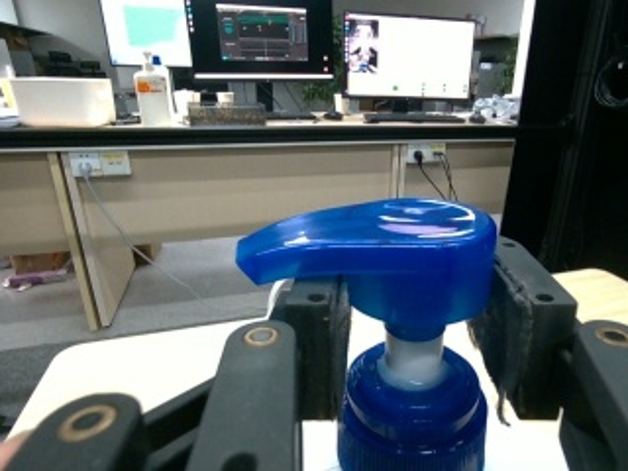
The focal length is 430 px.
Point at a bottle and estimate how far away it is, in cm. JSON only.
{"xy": [150, 81], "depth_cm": 137.3}
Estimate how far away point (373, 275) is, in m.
0.086
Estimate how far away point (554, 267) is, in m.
1.545
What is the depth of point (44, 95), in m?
1.340
